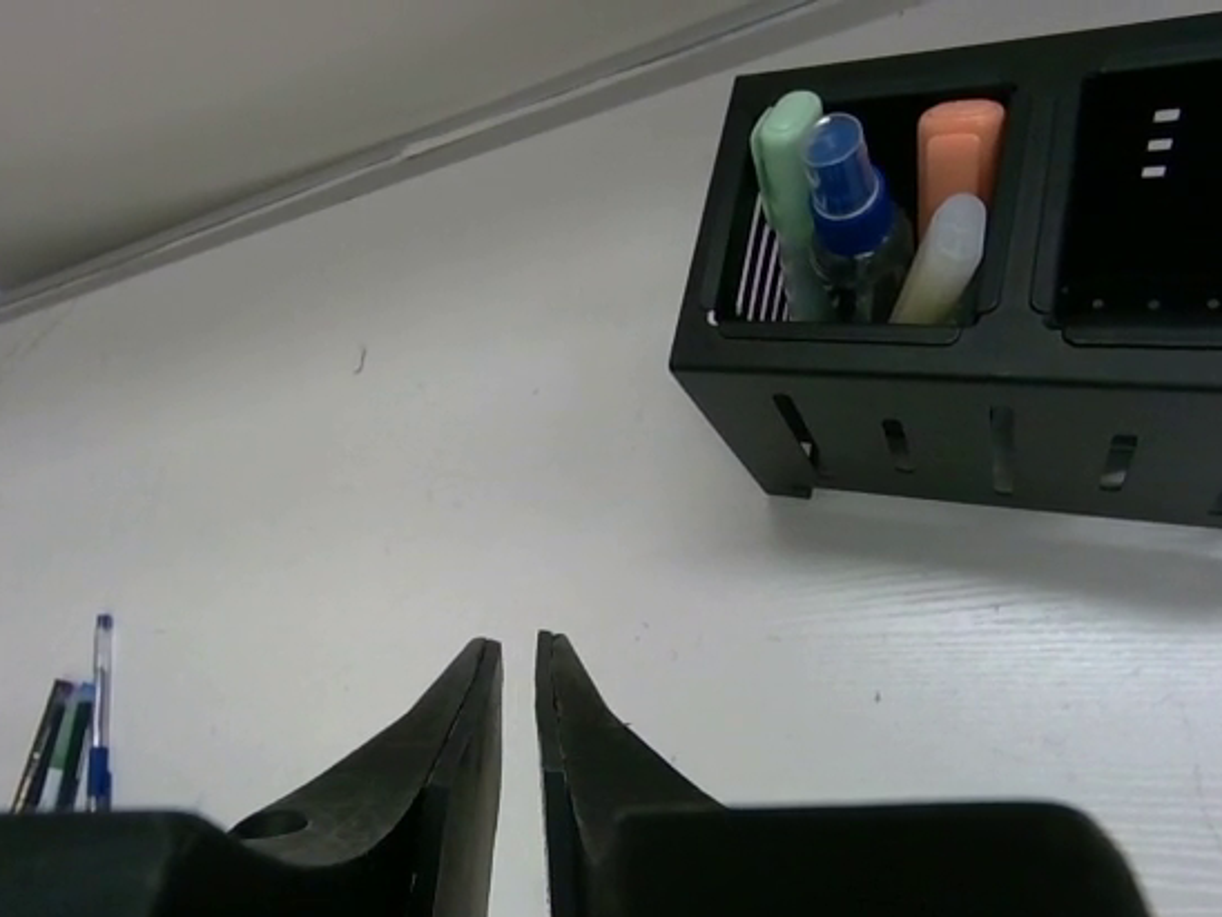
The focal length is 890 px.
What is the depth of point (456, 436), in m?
0.469
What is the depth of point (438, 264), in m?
0.509
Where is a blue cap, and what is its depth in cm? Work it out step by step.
Pixel: (850, 201)
Edges: (813, 190), (881, 178)
Size in pixels = √((881 - 813)² + (190 - 178)²) = 69 px
Physical size ≈ 1.9 cm
Depth = focal length · physical size / size in pixels = 890 · 1.9 / 69 = 24.5 cm
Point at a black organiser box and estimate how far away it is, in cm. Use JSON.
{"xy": [1093, 389], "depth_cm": 21.8}
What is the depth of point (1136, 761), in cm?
29.8
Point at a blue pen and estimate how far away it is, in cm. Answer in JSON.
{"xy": [97, 764], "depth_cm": 52.3}
